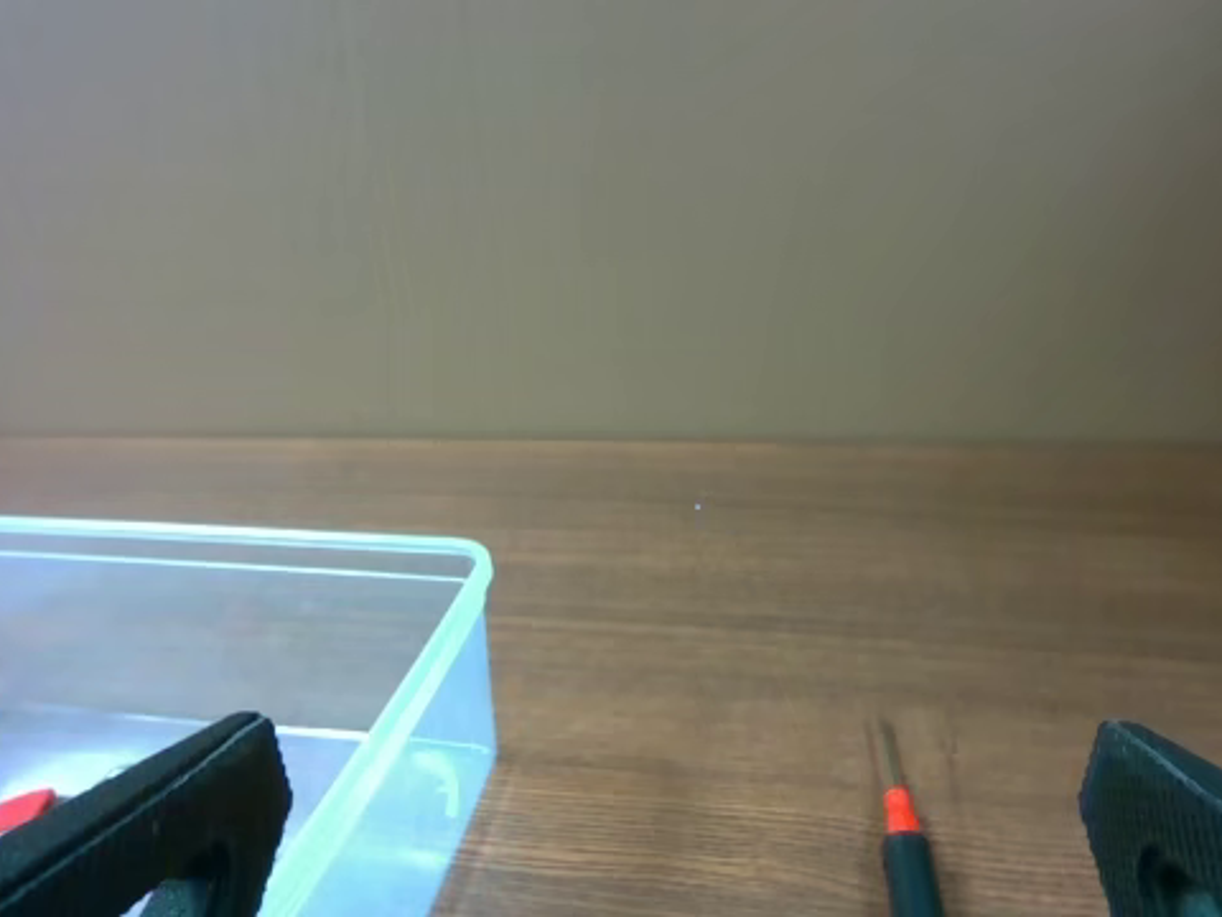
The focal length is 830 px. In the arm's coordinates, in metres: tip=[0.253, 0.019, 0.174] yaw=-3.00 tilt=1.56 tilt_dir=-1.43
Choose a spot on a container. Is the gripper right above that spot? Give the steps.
Container: pixel (80, 635)
Going straight down, the gripper lands: below the image
Gap right in the image ≈ -0.275 m
Gap up in the image ≈ 0.220 m
Image right, in the arm's axes = (cos(yaw), sin(yaw)) = (cos(-3.00), sin(-3.00)) = (-0.990, -0.141)
Image up, in the arm's axes = (-sin(yaw), cos(yaw)) = (0.141, -0.990)
Move = gap right × image right + gap up × image up = -0.275 × (-0.990, -0.141) + 0.220 × (0.141, -0.990) = (0.303, -0.179) m
New position = tip + move = (0.253, 0.019) + (0.303, -0.179) = (0.556, -0.160) m
Distance to move = √(0.303² + (-0.179)²) = 0.352 m
Lined up (within 0.02 m)? 0.352 ≥ 0.02, so no
